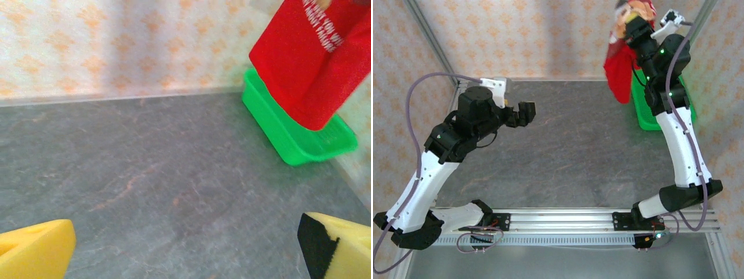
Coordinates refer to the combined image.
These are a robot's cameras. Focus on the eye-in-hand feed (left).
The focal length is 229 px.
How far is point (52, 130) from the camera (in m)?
0.558
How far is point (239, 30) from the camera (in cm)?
67.1
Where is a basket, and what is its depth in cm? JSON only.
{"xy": [289, 137], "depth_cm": 62.1}
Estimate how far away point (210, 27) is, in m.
0.627
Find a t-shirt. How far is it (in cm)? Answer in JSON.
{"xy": [310, 64], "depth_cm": 35.8}
